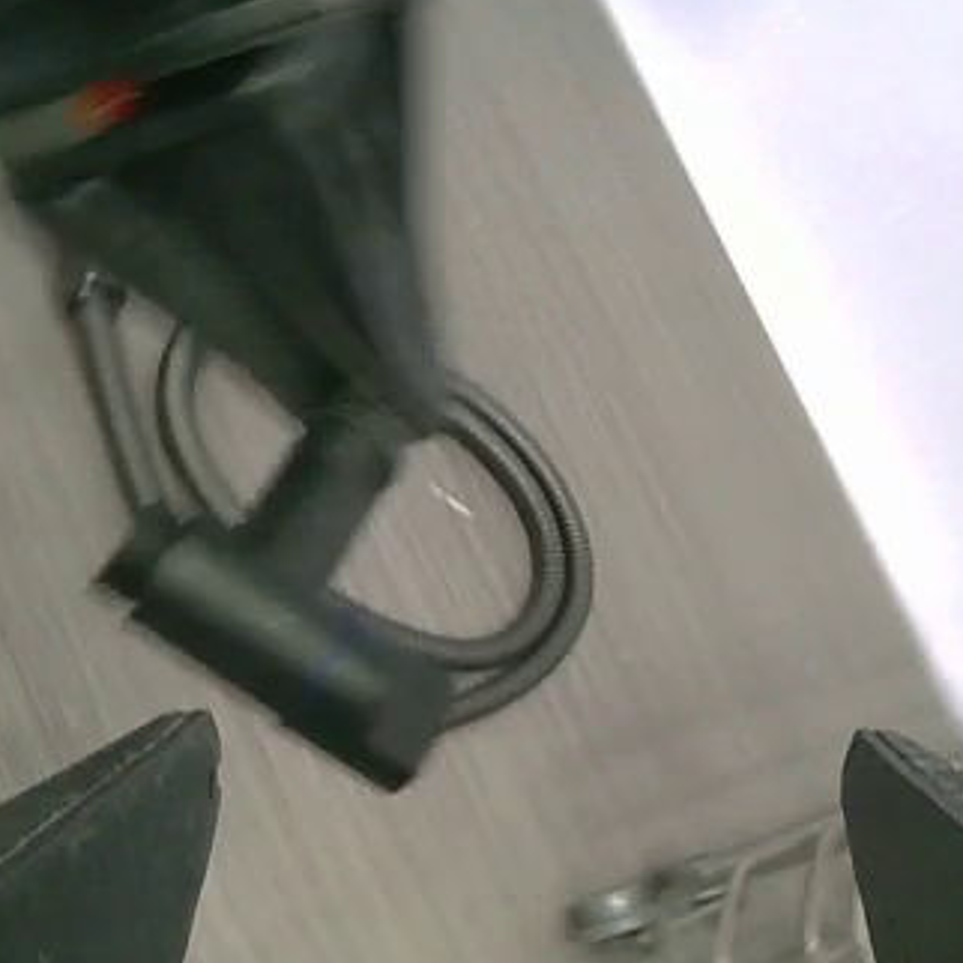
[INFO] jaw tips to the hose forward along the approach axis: 21.8 cm
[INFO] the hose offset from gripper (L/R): left 1.2 cm
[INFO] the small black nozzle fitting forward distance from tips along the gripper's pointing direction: 3.8 cm
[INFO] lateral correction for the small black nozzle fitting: left
